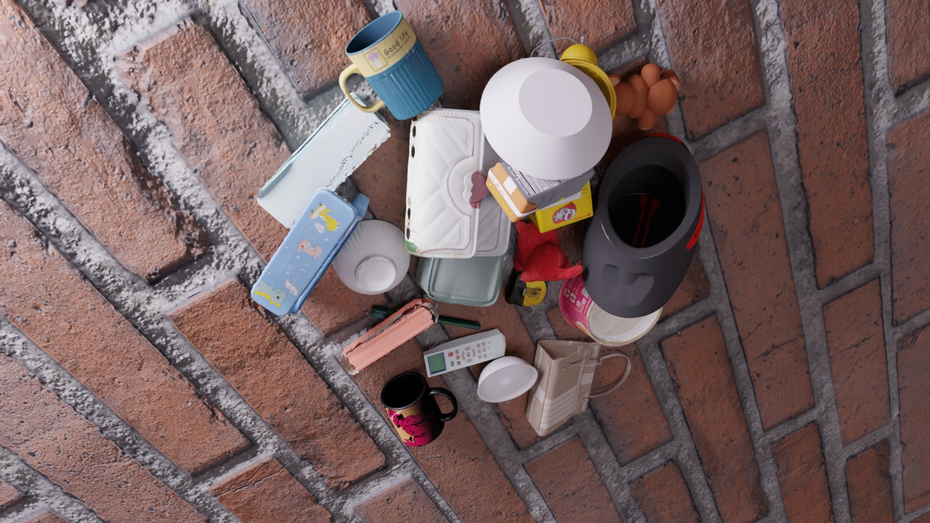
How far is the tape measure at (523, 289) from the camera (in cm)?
109.3
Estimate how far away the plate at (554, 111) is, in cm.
83.4
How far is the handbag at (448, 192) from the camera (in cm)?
90.5
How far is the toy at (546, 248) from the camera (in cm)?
101.5
